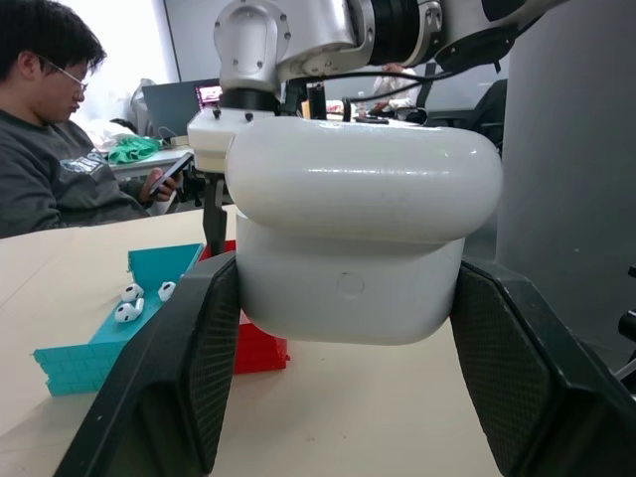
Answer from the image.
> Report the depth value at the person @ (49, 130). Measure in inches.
35.0
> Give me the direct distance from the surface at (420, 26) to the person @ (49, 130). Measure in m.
0.913
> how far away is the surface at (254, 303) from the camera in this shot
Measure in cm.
9.1
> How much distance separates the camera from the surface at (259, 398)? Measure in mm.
255
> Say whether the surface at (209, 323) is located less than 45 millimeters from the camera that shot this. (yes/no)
no
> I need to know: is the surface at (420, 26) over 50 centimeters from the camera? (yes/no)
no
